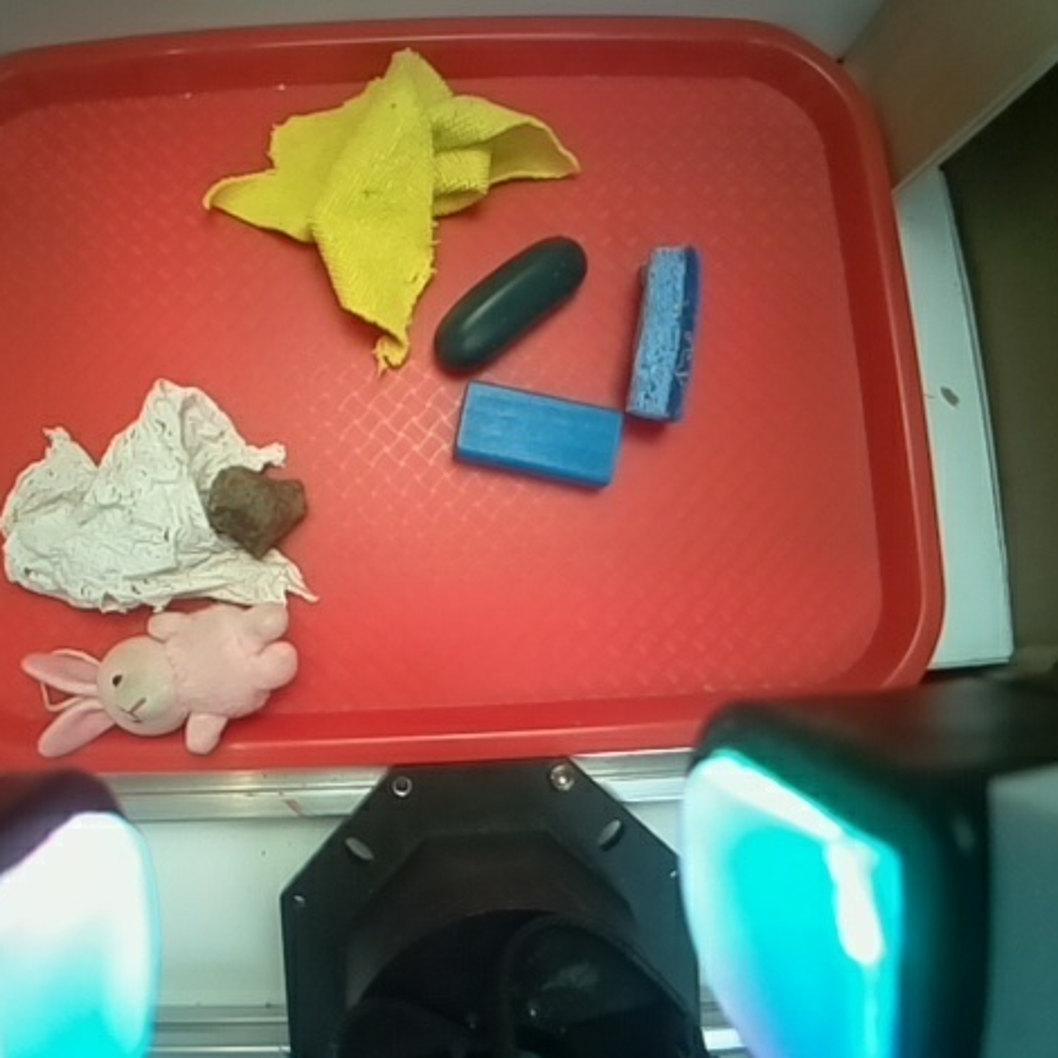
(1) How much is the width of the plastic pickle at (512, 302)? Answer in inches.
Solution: About 1.1 in.
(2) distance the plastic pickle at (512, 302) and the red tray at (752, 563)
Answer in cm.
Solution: About 14.1 cm.
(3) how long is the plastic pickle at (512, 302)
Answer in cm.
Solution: About 7.2 cm.
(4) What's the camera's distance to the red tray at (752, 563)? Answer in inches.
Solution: About 11.6 in.
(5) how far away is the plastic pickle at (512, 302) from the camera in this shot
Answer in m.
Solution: About 0.285 m.
